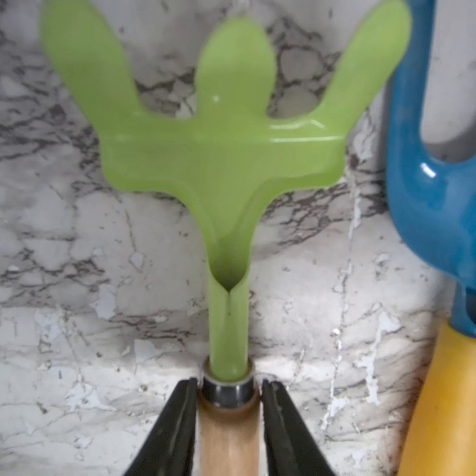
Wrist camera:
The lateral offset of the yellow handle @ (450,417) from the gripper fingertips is 0.08 m to the right.
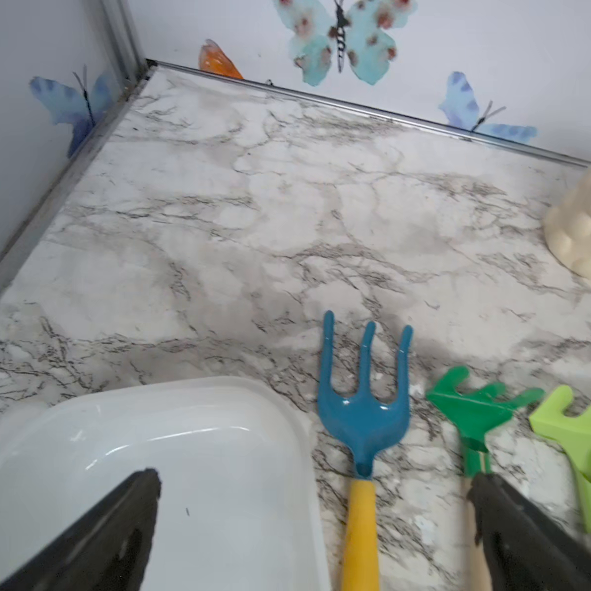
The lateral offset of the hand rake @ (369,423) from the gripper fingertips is 0.04 m to the right.
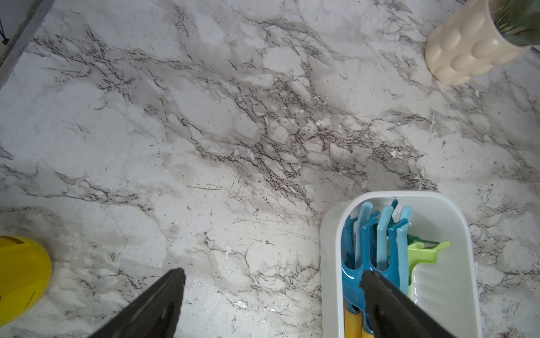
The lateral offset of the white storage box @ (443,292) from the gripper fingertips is 0.21 m to the right.
